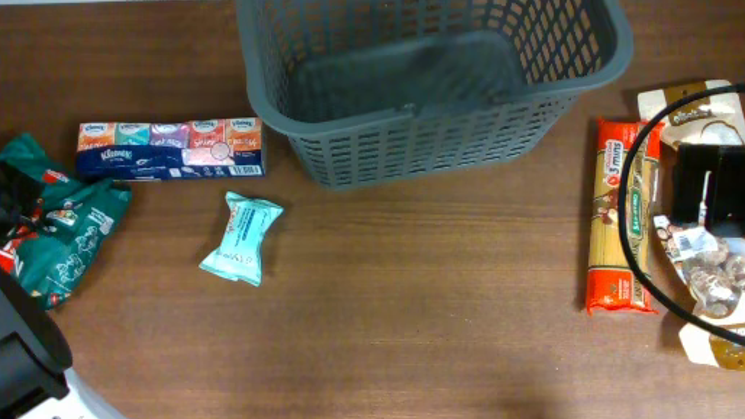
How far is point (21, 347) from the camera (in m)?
0.499
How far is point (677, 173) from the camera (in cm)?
51.2
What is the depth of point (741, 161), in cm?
48.2
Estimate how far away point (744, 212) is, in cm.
49.0
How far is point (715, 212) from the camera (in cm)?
49.3
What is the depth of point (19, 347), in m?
0.499
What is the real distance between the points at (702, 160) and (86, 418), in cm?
54.7
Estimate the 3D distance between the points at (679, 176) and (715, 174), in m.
0.028
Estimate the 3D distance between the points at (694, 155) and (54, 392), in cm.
53.2
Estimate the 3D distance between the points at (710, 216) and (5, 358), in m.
0.539
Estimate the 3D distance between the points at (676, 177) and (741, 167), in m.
0.046
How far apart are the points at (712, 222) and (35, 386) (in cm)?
53.0
